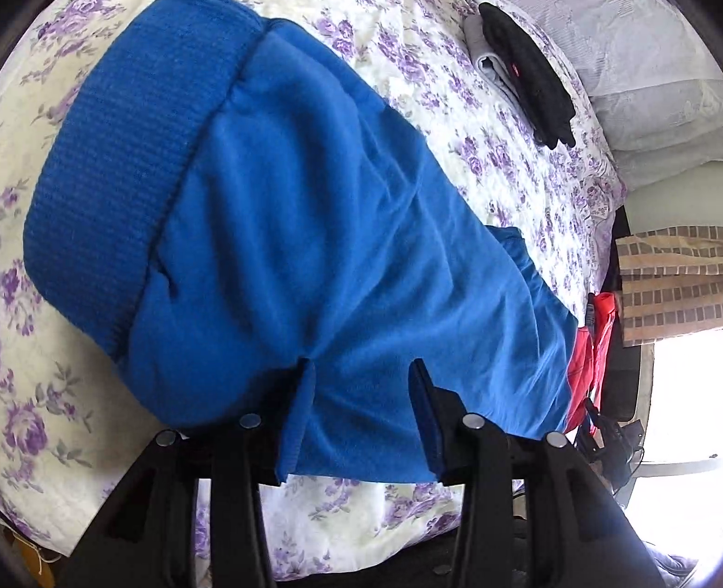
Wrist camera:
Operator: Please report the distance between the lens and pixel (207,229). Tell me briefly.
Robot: The range from the camera to pixel (207,229) is 71 mm.
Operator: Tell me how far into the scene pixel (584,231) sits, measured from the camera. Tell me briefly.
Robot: Pixel (584,231) appears at a camera distance of 601 mm.
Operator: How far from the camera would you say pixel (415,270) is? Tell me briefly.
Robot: Pixel (415,270) lies at roughly 126 mm from the camera.
